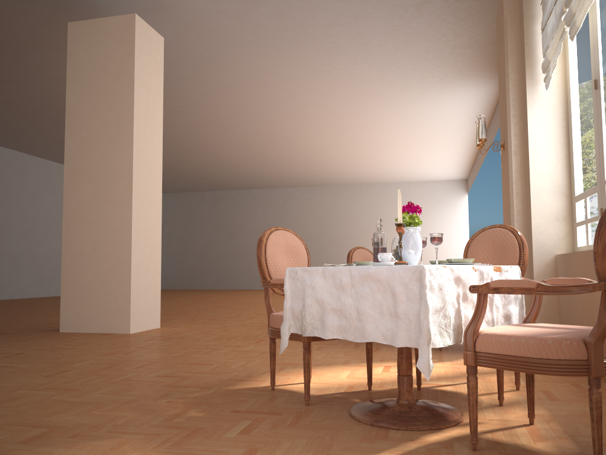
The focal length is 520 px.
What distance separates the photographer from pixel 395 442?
6.62 ft

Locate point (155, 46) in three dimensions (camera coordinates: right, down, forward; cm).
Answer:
(-180, -229, 642)

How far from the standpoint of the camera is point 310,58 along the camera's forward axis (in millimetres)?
8232

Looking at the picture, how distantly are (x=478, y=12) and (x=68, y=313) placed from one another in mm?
6264

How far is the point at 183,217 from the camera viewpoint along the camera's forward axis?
21.7 metres

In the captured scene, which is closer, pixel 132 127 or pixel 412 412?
pixel 412 412

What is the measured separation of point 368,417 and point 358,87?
8.08 m

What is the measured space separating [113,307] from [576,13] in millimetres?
5131

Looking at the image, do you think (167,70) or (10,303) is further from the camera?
(10,303)

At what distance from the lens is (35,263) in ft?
48.7

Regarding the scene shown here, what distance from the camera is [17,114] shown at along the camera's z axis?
1098 centimetres

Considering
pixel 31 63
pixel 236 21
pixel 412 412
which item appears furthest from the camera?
pixel 31 63

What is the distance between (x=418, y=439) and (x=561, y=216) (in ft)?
11.5

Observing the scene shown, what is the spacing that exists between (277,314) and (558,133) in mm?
3547

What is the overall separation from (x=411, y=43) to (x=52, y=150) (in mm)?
10598

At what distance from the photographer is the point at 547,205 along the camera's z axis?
16.0ft

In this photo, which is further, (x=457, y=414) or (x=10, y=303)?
(x=10, y=303)

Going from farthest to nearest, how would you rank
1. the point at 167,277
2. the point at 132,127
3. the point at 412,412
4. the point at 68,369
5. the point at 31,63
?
the point at 167,277 > the point at 31,63 > the point at 132,127 > the point at 68,369 > the point at 412,412

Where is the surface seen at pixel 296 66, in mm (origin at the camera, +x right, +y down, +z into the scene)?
(-101, -2725, 8560)

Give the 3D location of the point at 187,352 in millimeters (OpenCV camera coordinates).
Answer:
(-954, 980, 4328)

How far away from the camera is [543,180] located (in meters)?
4.88

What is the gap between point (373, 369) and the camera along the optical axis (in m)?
3.51

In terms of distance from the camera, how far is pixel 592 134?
13.7ft
